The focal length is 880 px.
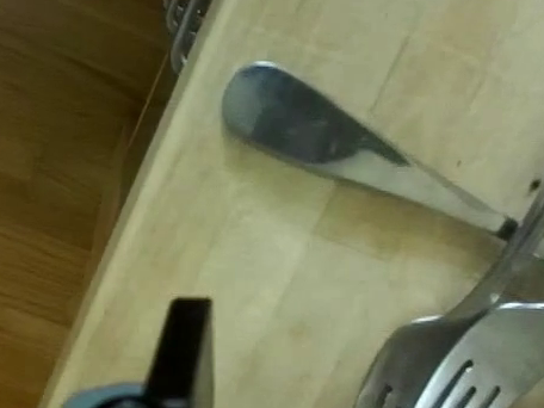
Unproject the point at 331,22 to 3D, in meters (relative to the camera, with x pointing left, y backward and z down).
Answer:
(-0.014, -0.215, -0.044)

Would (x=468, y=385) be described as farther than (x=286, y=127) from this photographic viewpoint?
Yes

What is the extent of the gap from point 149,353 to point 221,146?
0.060 m

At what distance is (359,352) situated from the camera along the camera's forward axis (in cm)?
24.2

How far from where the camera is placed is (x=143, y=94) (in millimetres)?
1108

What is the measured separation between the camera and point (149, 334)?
232 mm

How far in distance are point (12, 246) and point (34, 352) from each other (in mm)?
155

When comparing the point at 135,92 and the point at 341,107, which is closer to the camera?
the point at 341,107

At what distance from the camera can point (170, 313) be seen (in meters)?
0.146

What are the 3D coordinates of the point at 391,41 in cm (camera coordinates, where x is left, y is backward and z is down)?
(-3.0, -21.9, -4.0)

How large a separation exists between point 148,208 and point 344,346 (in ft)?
0.219

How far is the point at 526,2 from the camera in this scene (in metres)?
0.221

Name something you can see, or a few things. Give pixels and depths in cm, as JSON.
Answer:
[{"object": "spoon", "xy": [370, 160], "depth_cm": 22.4}]

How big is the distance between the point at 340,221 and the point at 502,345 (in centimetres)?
6.0

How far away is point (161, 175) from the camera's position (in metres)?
0.220

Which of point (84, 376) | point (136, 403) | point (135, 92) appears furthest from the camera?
point (135, 92)

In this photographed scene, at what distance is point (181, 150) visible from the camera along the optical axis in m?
0.219

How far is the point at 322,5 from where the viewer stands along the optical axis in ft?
0.702
